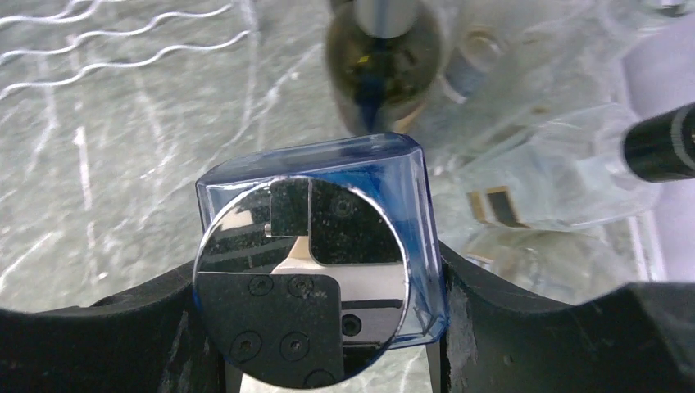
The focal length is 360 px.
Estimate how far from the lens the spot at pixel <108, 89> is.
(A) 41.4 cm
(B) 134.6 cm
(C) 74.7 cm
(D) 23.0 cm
(A)
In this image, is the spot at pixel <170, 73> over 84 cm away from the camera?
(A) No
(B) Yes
(A)
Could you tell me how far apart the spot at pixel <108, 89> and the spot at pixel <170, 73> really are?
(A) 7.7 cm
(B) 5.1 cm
(A)
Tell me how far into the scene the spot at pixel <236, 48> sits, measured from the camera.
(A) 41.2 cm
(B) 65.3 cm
(A)
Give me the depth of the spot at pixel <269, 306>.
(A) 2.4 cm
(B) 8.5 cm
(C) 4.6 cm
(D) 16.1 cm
(B)
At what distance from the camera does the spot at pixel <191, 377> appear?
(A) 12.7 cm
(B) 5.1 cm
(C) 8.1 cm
(C)
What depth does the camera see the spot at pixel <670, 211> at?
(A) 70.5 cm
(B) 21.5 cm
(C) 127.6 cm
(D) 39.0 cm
(D)
